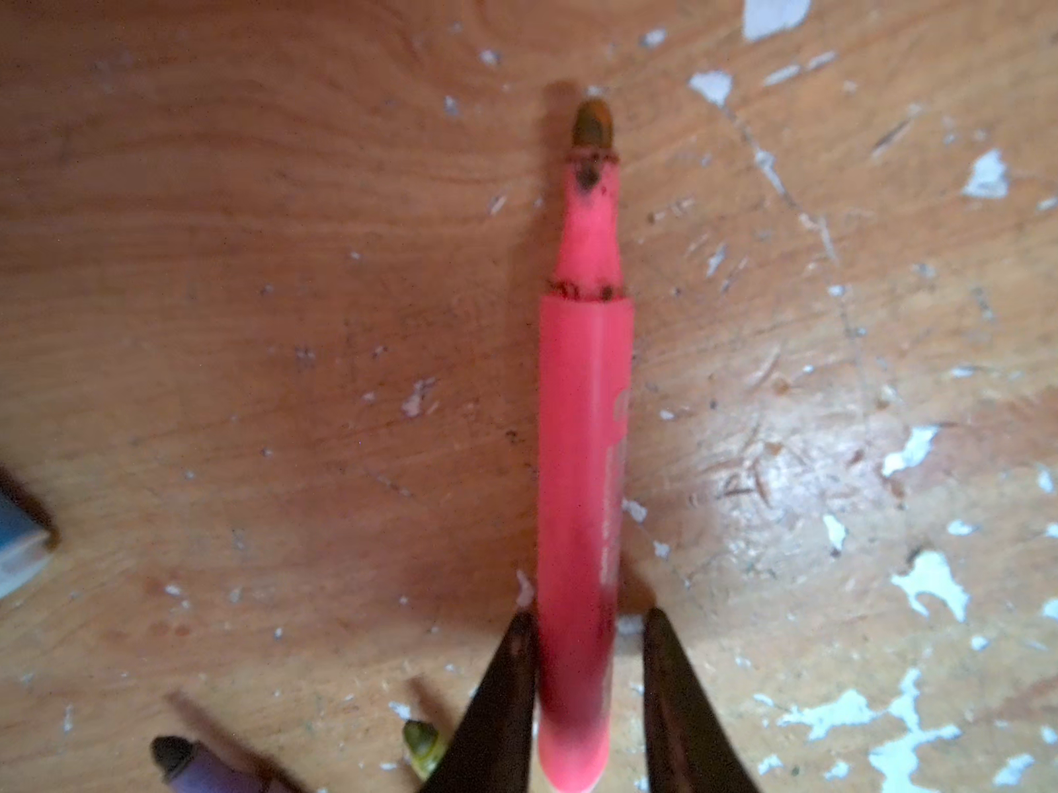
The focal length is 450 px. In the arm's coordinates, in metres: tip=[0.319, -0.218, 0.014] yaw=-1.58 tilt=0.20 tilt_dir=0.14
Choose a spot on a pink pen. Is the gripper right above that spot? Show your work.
Pink pen: at (580, 425)
Going straight down, the gripper lands at: (576, 639)
Error right in the picture ≈ 0.002 m
Error up in the picture ≈ 0.048 m
Picture right, in the arm's axes = (cos(yaw), sin(yaw)) = (cos(-1.58), sin(-1.58)) = (-0.009, -1.000)
Picture up, in the arm's axes = (-sin(yaw), cos(yaw)) = (1.000, -0.009)
Move = error right × picture right + error up × picture up = 0.002 × (-0.009, -1.000) + 0.048 × (1.000, -0.009) = (0.048, -0.002) m
Goal = tip + move = (0.319, -0.218) + (0.048, -0.002) = (0.367, -0.220) m
Distance to move = √(0.048² + (-0.002)²) = 0.048 m
Lined up (within 0.02 m)? 0.048 ≥ 0.02, so no
